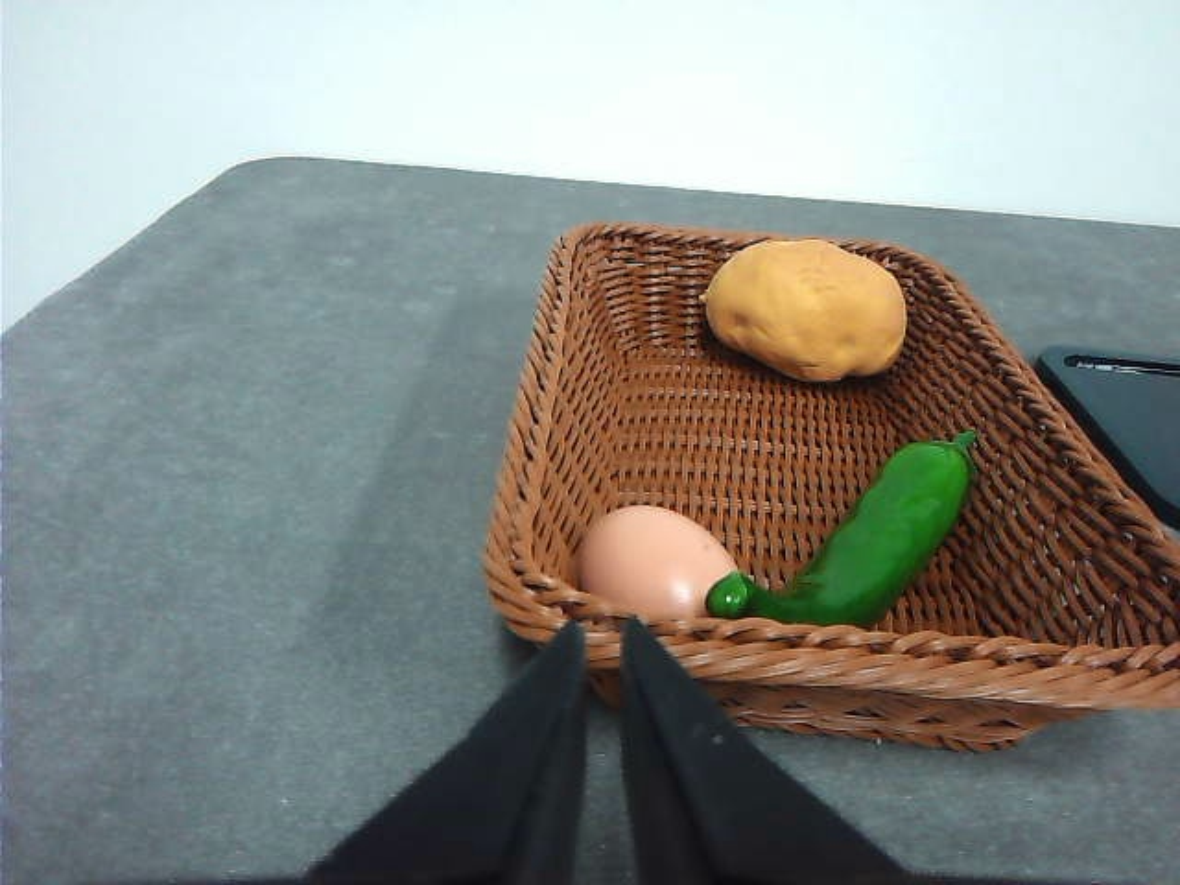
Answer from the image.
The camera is 21 cm above the work surface.
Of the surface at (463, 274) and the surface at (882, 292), the surface at (882, 292) is higher.
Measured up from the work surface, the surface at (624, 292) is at 4 cm.
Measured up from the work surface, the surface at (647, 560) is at 5 cm.
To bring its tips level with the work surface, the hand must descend 12 cm.
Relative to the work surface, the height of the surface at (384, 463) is 0 cm.
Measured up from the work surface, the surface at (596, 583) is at 3 cm.
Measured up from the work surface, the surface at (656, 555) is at 5 cm.
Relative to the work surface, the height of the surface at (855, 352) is 4 cm.
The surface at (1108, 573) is 5 cm above the work surface.
